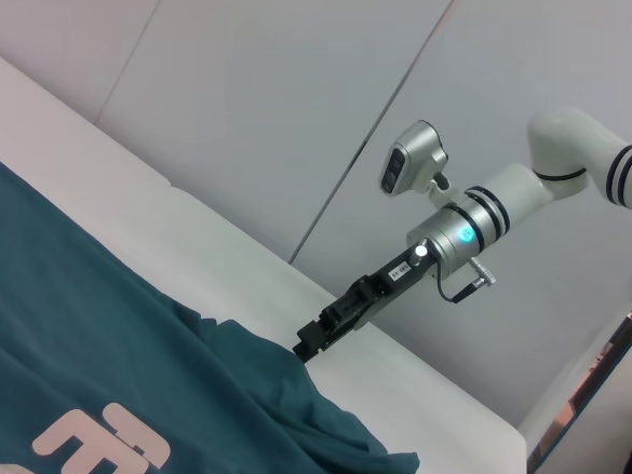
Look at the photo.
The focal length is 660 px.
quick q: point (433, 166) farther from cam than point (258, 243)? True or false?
False.
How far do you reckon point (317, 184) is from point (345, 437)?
49.3 cm.
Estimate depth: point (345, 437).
50.9 cm.
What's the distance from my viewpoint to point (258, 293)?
74.0 cm.
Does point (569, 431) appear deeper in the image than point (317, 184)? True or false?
True.
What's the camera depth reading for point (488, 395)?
88.3 cm.
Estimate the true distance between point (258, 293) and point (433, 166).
24.0 cm.
